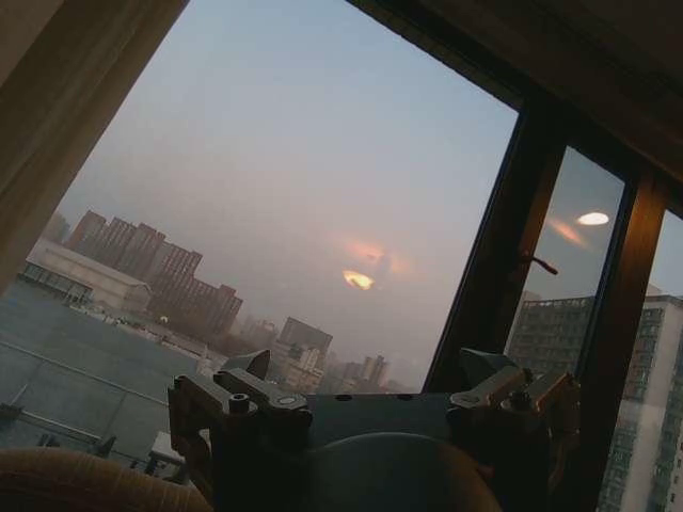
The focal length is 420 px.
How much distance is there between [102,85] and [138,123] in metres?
0.300

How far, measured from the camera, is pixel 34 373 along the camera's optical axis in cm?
101.5

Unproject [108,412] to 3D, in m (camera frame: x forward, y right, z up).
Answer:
(1.050, -0.597, -0.381)

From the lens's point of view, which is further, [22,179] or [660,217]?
[660,217]

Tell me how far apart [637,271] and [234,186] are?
1433mm

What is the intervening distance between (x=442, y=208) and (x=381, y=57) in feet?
1.762

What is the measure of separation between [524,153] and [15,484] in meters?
1.527

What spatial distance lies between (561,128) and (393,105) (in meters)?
0.615

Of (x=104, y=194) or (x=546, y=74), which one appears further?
(x=546, y=74)

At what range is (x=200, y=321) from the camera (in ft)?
3.708

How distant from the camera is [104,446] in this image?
3.409 feet

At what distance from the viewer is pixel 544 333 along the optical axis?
4.686 feet

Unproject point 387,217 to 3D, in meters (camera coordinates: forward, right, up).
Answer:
(1.320, 0.130, 0.135)

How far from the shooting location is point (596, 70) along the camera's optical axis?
142.4cm

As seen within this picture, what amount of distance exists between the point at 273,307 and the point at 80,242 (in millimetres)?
521

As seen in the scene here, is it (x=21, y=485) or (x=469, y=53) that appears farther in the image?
(x=469, y=53)

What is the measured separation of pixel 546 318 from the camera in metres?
1.438

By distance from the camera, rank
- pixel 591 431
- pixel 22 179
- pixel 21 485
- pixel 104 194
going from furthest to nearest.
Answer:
pixel 591 431
pixel 104 194
pixel 22 179
pixel 21 485

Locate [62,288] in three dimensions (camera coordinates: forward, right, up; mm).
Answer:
(1050, -712, -71)

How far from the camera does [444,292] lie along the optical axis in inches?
52.89

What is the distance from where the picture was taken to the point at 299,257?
1224 mm

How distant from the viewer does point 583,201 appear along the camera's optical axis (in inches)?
60.96

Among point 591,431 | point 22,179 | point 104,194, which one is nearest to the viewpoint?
point 22,179
